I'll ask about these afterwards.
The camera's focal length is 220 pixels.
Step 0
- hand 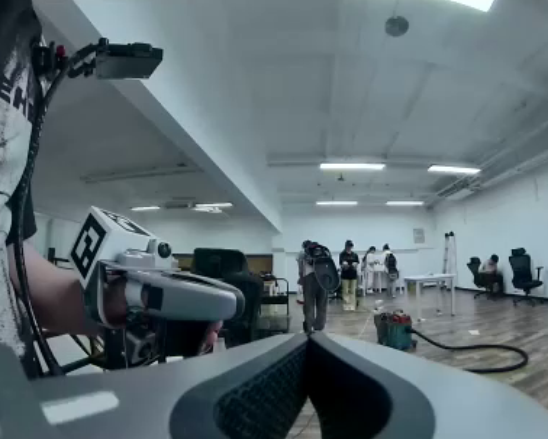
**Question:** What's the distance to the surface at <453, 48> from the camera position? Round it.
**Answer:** roughly 1.9 meters

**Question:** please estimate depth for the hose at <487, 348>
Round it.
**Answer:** roughly 1.5 meters

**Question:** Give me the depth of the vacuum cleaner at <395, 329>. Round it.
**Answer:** roughly 2.1 meters

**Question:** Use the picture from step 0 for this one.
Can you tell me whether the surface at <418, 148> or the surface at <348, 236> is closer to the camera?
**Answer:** the surface at <418, 148>

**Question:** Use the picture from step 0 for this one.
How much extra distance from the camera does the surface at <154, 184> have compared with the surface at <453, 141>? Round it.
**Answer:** roughly 2.1 meters

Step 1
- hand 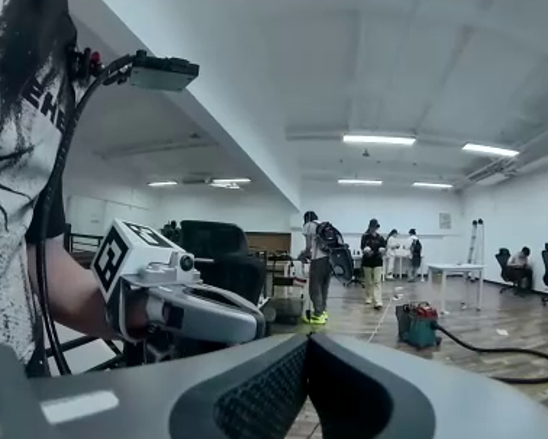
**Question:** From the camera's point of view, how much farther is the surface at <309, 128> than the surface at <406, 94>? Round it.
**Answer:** roughly 1.5 meters

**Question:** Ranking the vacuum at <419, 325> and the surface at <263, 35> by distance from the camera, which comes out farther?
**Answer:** the surface at <263, 35>

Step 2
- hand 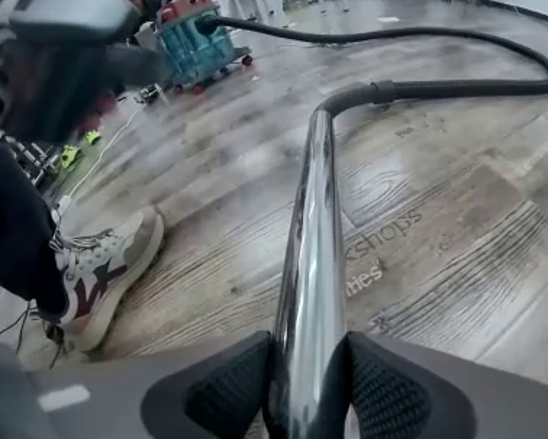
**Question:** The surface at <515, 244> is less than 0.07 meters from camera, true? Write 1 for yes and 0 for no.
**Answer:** 0

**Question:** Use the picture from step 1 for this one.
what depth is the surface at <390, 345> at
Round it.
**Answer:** roughly 1.9 meters

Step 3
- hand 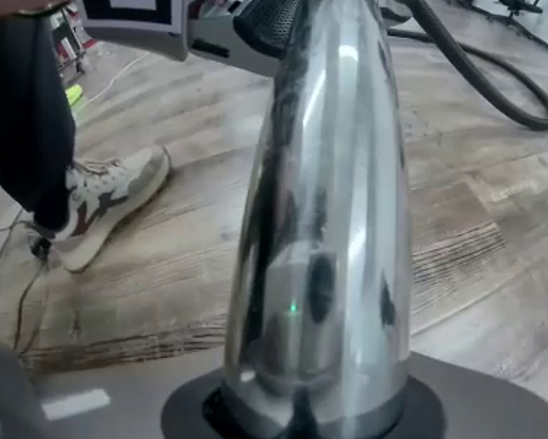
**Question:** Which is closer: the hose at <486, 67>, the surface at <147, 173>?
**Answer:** the surface at <147, 173>

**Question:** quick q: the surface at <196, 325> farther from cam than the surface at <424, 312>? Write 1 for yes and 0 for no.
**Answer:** 1

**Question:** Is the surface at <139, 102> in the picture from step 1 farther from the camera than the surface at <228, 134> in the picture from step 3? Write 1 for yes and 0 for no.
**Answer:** 1

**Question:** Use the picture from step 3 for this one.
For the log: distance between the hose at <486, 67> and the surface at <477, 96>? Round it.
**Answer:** roughly 0.4 meters

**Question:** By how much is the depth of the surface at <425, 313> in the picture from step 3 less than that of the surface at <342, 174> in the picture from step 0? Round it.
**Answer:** 5.2 meters

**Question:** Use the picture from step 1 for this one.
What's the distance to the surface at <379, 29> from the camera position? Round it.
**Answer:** roughly 2.0 meters

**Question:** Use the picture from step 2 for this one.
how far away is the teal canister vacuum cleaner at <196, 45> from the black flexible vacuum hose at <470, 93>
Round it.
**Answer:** roughly 1.0 meters

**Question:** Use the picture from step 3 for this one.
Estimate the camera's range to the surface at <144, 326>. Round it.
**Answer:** roughly 0.3 meters

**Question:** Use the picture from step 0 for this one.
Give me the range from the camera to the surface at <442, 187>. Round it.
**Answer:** roughly 5.4 meters

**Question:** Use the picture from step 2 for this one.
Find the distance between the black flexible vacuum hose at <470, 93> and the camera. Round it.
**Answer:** roughly 0.3 meters

